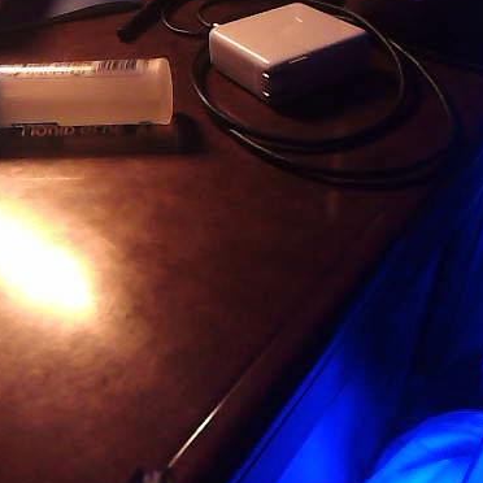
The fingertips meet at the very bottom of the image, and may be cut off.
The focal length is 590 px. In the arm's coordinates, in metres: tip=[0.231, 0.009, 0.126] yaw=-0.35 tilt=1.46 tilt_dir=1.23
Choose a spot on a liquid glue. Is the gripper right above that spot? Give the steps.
Liquid glue: at (44, 94)
Where the gripper would land: below the image
Offset right in the image ≈ -0.094 m
Offset up in the image ≈ 0.272 m
Image right, in the arm's axes = (cos(yaw), sin(yaw)) = (cos(-0.35), sin(-0.35)) = (0.939, -0.343)
Image up, in the arm's axes = (-sin(yaw), cos(yaw)) = (0.343, 0.939)
Move = offset right × image right + offset up × image up = -0.094 × (0.939, -0.343) + 0.272 × (0.343, 0.939) = (0.005, 0.288) m
New position = tip + move = (0.231, 0.009) + (0.005, 0.288) = (0.236, 0.297) m
Distance to move = √(0.005² + 0.288²) = 0.288 m
Lined up (within 0.02 m)? 0.288 ≥ 0.02, so no
